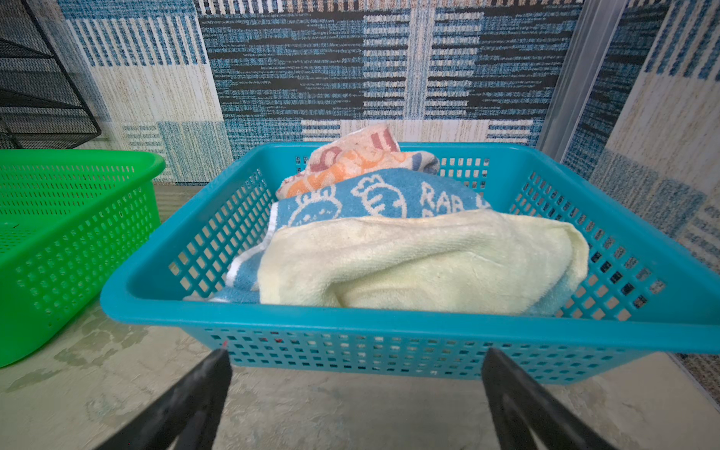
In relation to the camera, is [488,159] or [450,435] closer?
[450,435]

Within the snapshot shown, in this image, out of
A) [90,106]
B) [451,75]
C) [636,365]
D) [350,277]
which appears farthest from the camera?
[90,106]

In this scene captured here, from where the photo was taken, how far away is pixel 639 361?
0.726 feet

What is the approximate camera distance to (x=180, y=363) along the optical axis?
221mm

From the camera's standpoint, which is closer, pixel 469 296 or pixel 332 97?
pixel 469 296

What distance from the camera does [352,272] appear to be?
149 millimetres

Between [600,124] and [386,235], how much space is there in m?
0.390

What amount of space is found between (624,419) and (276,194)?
1.165ft

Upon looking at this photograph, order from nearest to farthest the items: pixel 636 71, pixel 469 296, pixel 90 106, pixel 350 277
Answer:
pixel 350 277 < pixel 469 296 < pixel 636 71 < pixel 90 106

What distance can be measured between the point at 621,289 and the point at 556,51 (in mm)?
357

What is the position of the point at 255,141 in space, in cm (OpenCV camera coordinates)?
(-19.4, -14.6, 47.9)

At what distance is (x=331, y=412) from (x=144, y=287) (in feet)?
0.488

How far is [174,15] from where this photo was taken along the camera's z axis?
385 mm

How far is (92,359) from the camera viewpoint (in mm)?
224

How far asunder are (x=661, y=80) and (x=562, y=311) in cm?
26.7

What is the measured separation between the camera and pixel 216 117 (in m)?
0.461

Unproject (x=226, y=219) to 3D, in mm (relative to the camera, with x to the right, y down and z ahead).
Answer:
(-126, -5, 244)

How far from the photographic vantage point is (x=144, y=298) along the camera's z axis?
6.04 inches

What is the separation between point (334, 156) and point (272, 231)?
0.123m

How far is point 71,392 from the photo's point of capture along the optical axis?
20.3 cm

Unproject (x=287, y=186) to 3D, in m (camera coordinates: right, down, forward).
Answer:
(-0.082, -0.041, 0.292)

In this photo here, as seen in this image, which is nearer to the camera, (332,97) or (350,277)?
(350,277)

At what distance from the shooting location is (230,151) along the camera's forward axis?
0.491 metres
